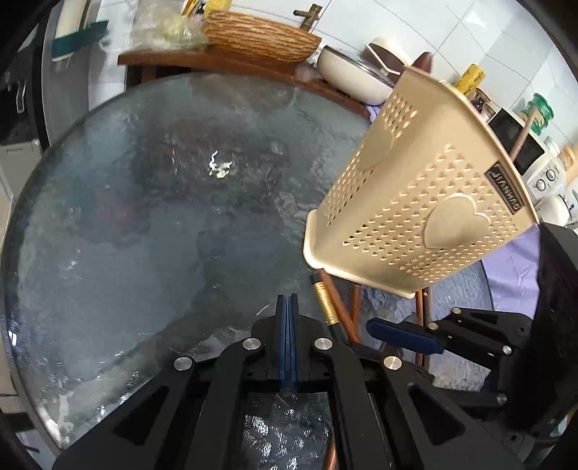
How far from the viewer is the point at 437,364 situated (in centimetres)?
17.5

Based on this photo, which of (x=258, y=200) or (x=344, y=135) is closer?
(x=258, y=200)

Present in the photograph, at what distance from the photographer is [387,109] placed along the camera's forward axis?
0.357 feet

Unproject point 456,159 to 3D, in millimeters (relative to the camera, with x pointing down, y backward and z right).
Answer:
(-40, -79, 82)

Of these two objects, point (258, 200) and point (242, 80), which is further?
point (242, 80)

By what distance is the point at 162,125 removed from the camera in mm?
202

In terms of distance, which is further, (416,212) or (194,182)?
(194,182)

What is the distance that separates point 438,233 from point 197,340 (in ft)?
0.546

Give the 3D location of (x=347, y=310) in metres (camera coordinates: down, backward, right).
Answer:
(0.054, -0.170, 0.048)

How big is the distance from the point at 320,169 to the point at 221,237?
16.3 cm

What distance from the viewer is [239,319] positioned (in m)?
0.136

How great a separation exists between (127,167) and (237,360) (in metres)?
0.193

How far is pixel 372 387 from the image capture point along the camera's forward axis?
6.4 cm

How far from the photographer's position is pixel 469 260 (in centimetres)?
13.9

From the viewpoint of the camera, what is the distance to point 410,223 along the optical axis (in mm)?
121

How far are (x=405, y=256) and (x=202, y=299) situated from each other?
0.147m

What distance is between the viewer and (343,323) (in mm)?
148

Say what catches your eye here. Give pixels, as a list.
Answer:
- glass tabletop (144, 253)
